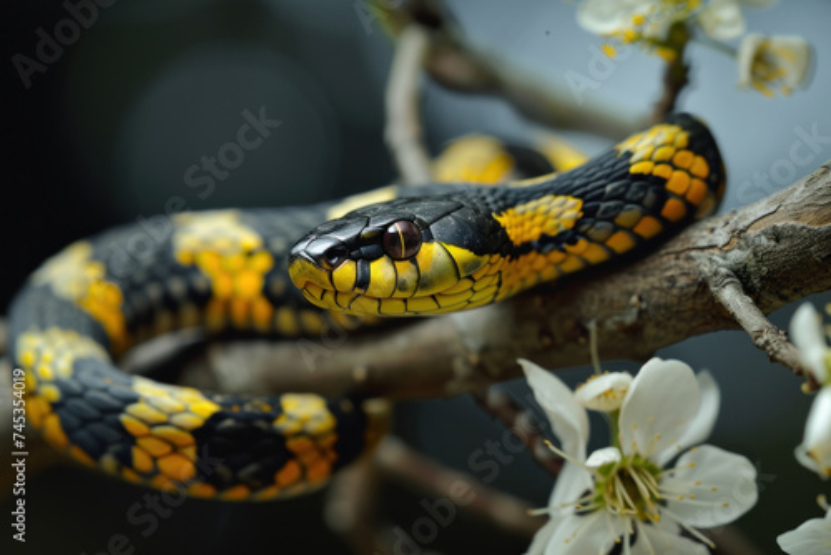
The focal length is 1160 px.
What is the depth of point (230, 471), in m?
0.184
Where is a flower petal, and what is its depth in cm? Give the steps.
Pixel: (658, 409)
Opposite edges: (640, 454), (678, 361)
Apparent span = sqrt((678 - 640)^2 + (454 - 361)^2) = 100 px
Real span: about 1.3 cm
Depth = focal length * real span / apparent span = 1160 * 1.3 / 100 = 15.1 cm
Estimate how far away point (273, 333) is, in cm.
22.2
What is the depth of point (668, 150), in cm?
17.2
